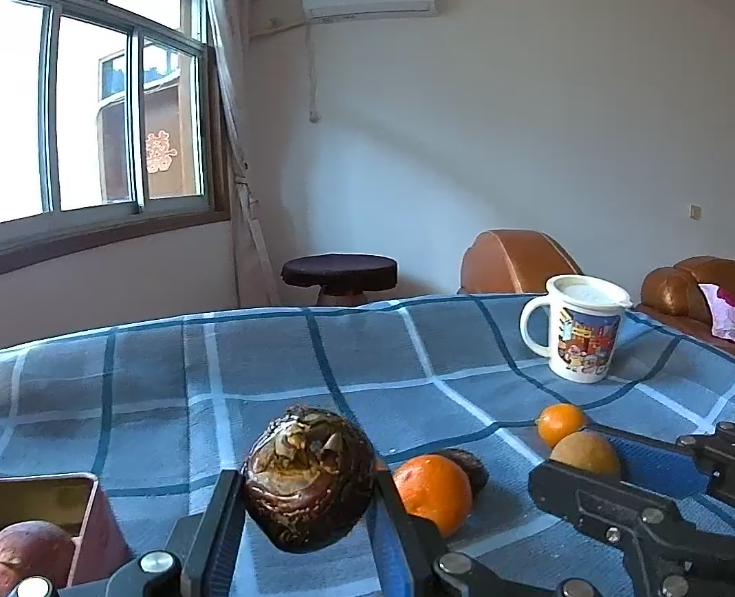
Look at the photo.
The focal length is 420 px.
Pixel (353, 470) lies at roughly 9.9 cm from the camera.
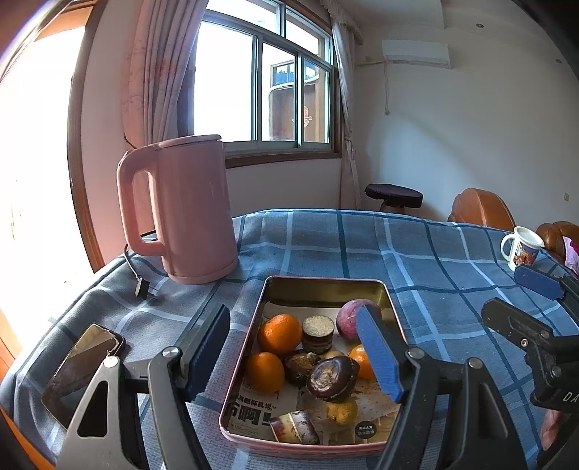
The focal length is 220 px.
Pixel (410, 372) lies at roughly 6.7 cm from the camera.
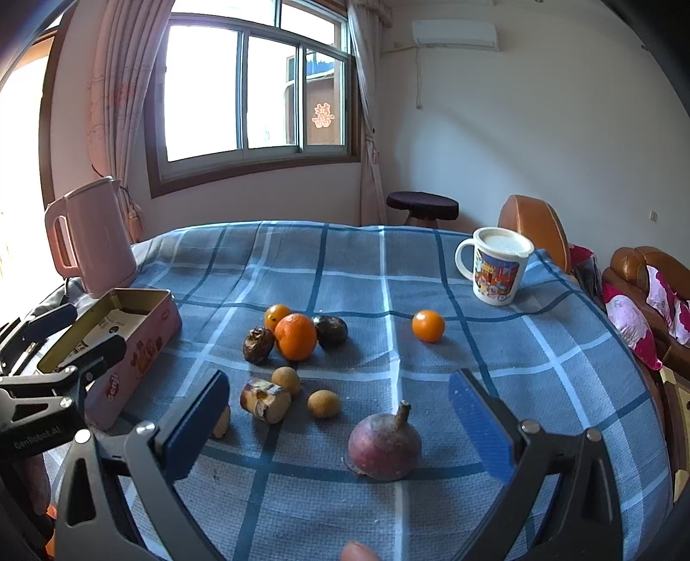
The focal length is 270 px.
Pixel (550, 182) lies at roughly 157.7 cm from the camera.
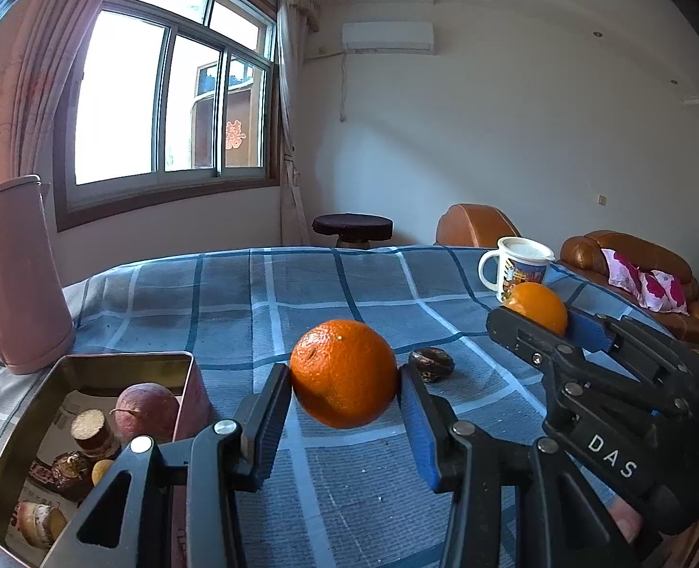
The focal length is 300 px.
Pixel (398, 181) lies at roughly 245.8 cm from the camera.
